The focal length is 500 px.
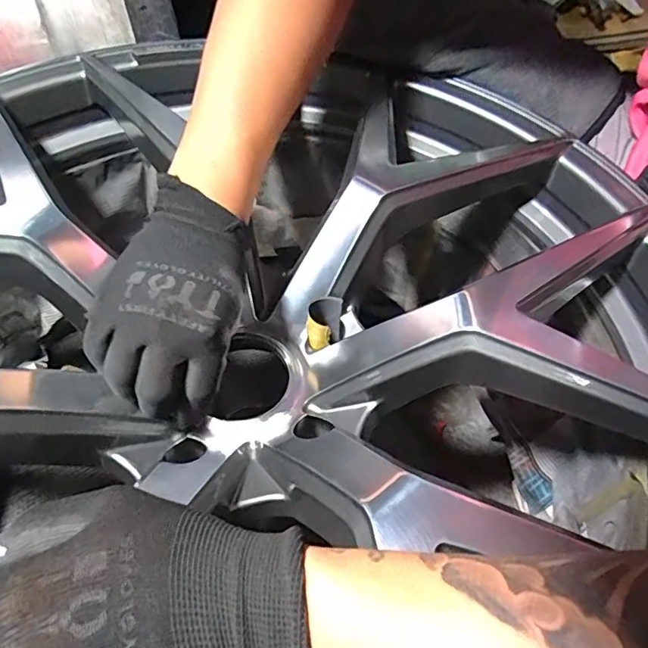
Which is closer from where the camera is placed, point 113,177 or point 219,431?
point 219,431

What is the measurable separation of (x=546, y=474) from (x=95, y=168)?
0.521m

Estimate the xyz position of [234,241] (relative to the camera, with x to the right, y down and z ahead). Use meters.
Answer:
(-0.059, -0.054, 0.330)

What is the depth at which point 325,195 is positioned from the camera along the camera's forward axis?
0.569 m

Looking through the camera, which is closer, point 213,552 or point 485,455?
point 213,552

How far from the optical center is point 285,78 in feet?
1.075

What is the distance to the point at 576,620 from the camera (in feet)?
0.494

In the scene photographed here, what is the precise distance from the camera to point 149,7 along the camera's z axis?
0.504m

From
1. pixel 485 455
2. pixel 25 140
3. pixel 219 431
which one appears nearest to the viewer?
pixel 219 431

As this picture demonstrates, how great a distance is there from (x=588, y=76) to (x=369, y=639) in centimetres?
48.8

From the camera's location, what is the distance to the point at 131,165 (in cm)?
51.5

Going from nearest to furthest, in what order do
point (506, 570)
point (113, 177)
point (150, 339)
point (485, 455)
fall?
1. point (506, 570)
2. point (150, 339)
3. point (113, 177)
4. point (485, 455)

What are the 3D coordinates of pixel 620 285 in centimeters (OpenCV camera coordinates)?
(22.6, -2.9, 38.3)

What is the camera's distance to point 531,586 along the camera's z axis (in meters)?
0.164

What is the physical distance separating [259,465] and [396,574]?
0.569 feet

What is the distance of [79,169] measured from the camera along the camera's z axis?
486mm

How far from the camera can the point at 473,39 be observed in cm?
43.9

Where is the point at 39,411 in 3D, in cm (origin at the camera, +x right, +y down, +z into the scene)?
(-16.0, 4.9, 28.4)

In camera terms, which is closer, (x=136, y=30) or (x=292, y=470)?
(x=292, y=470)

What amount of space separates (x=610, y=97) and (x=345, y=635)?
0.490m

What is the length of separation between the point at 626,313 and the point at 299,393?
0.825ft

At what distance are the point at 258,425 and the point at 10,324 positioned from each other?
0.327m

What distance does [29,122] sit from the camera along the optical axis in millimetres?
446
